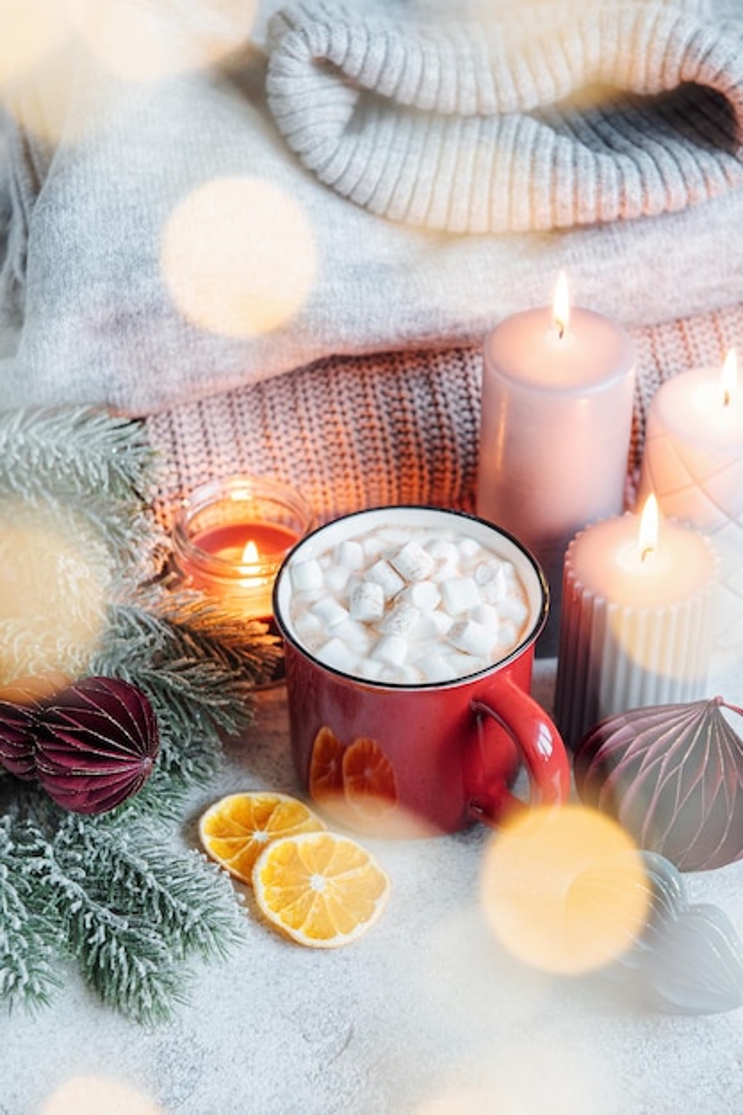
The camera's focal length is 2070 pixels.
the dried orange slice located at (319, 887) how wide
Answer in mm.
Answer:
It measures about 44mm.
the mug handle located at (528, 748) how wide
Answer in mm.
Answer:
It measures about 27mm.
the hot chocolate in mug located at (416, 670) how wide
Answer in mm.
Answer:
It measures about 82mm.
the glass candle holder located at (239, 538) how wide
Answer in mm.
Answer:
It measures about 48mm.
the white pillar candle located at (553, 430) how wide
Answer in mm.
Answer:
It measures about 51mm.
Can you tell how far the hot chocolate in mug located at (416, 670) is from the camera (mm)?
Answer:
About 659mm from the camera.
